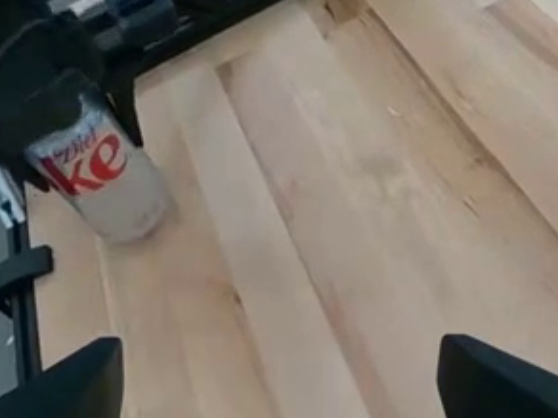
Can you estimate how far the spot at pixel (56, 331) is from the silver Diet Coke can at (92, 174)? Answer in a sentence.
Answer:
The spot at pixel (56, 331) lies at a distance from the silver Diet Coke can at (92, 174) of about 4.9 inches.
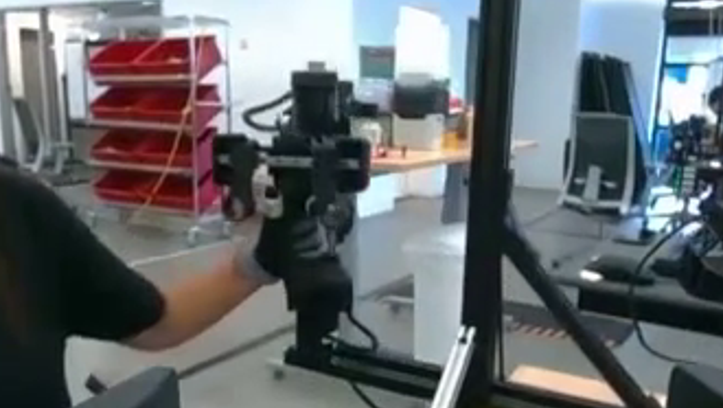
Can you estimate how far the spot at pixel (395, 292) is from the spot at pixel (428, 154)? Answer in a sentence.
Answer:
The spot at pixel (395, 292) lies at a distance from the spot at pixel (428, 154) of about 68.3 inches.
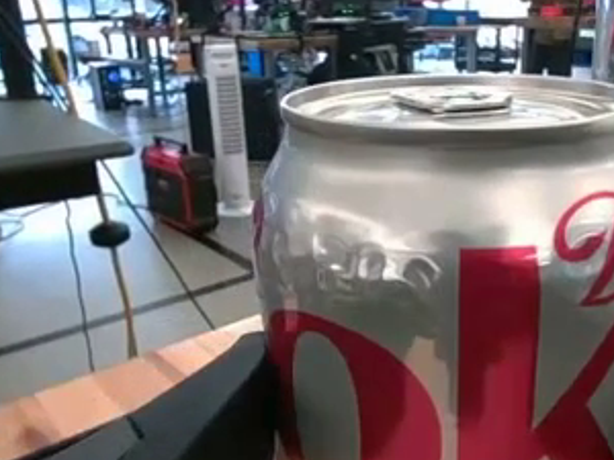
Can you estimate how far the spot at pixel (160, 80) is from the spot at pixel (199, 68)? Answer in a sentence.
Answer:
The spot at pixel (160, 80) lies at a distance from the spot at pixel (199, 68) of about 49.4 inches.
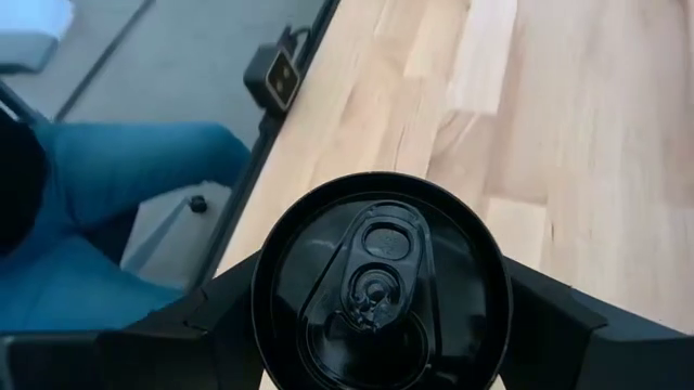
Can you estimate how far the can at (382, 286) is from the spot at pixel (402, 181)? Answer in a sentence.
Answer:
The can at (382, 286) lies at a distance from the spot at pixel (402, 181) of about 0.9 inches.
